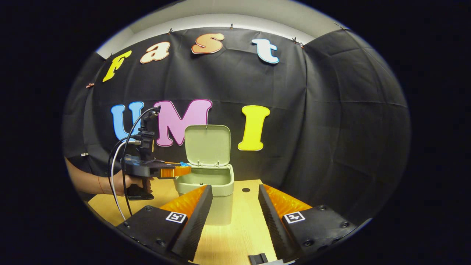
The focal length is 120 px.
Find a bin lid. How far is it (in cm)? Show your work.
Position in the image: (206, 137)
Edges: (184, 145), (230, 145)
Span in pixels = 230 − 184 = 46 px
Physical span ≈ 19.6 cm
Distance = focal length × physical span / span in pixels = 120 × 19.6 / 46 = 51.1 cm
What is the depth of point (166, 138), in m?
0.605
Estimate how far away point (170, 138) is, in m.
0.611
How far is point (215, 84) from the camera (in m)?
0.571
